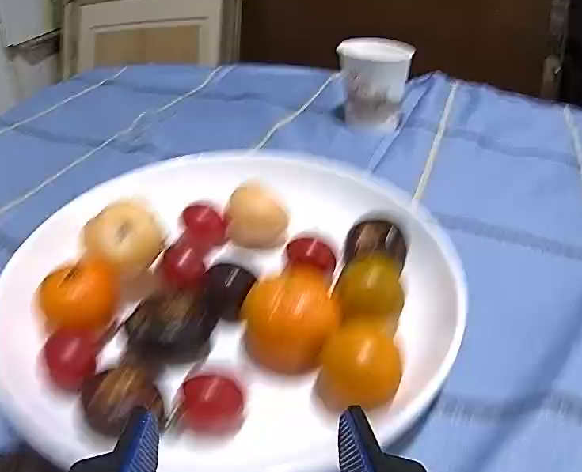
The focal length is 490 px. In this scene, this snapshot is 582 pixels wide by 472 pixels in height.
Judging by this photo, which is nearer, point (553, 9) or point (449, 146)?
point (449, 146)

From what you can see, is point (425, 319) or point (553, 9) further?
point (553, 9)

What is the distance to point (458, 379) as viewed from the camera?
0.777 ft

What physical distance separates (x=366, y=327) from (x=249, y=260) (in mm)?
116

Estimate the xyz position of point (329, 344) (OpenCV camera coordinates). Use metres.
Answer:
(0.017, 0.047, 0.210)

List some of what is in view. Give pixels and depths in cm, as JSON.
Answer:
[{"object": "plate", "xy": [438, 311], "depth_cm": 24.1}]

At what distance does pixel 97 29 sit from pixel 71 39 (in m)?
0.115

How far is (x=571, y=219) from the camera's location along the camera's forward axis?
36.4 centimetres

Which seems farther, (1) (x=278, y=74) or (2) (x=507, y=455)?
(1) (x=278, y=74)

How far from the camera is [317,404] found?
0.216 meters

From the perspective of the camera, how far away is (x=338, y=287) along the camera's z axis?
24.4 cm

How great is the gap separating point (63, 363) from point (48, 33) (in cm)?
163.3

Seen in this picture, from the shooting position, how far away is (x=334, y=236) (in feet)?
1.045

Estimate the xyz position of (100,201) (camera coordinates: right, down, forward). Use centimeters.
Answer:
(-13.1, -2.6, 31.9)

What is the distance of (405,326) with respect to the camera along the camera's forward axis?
250mm

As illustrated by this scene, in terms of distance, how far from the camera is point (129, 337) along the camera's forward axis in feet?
0.737

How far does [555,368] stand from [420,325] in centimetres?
7.9

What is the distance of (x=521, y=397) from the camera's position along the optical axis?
0.713ft
